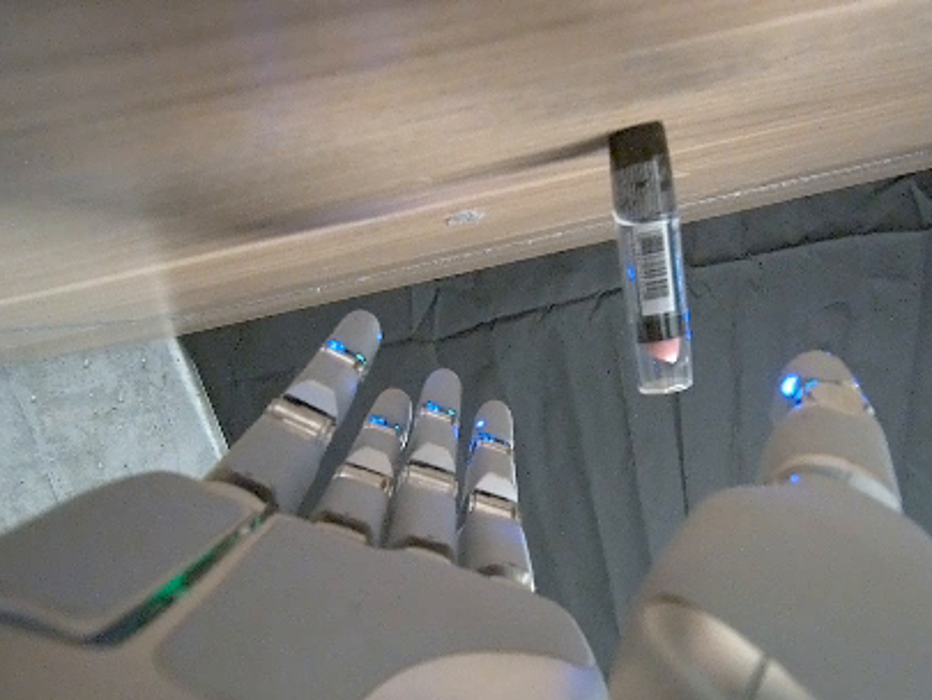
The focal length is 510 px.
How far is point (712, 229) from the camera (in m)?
0.77
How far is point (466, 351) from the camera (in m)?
0.82
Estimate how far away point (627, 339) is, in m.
0.83
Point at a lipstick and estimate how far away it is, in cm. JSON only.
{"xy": [650, 254], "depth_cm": 15.2}
